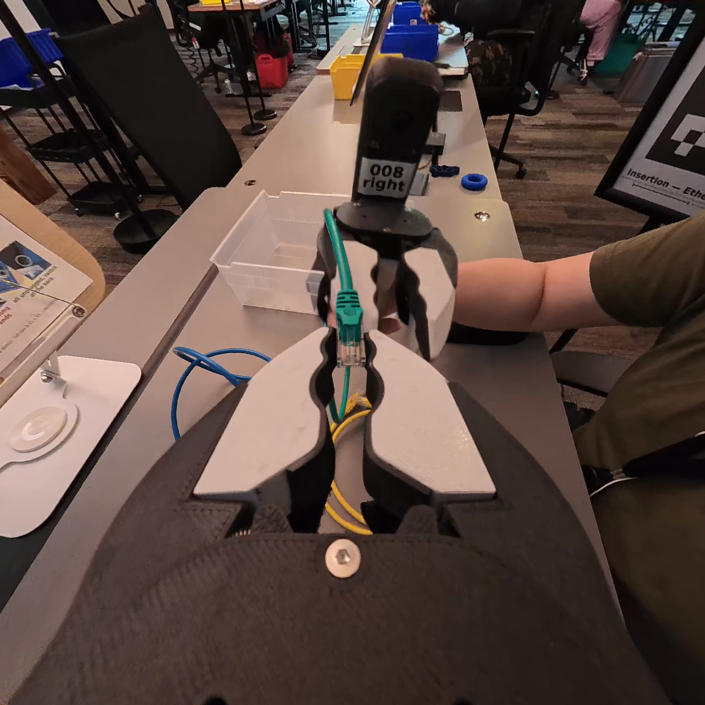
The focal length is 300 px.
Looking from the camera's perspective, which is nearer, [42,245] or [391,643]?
[391,643]

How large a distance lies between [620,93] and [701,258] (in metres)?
4.28

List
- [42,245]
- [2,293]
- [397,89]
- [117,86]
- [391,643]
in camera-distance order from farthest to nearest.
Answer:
1. [117,86]
2. [42,245]
3. [2,293]
4. [397,89]
5. [391,643]

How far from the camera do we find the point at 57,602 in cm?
28.6

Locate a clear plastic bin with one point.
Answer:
[274,267]

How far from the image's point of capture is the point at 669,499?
267 millimetres

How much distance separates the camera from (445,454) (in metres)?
0.07

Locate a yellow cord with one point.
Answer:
(343, 423)

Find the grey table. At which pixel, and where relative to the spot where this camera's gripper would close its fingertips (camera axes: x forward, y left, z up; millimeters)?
[267,145], offset (865, 291, 698)

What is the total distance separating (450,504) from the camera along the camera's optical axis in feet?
0.20

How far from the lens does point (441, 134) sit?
37.36 inches

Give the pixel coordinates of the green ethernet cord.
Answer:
[349, 343]

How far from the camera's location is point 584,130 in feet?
8.58

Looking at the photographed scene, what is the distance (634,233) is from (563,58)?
3336mm

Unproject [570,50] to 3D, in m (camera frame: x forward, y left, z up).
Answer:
(3.561, -2.623, 3.640)

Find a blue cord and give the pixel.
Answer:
[183,381]

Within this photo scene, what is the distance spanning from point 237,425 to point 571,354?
0.67m

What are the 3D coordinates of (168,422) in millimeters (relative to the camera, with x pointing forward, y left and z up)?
(393, 244, -92)

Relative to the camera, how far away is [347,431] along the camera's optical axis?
1.242ft

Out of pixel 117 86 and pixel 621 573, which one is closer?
pixel 621 573

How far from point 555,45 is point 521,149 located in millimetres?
973

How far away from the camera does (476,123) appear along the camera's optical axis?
1.06 metres
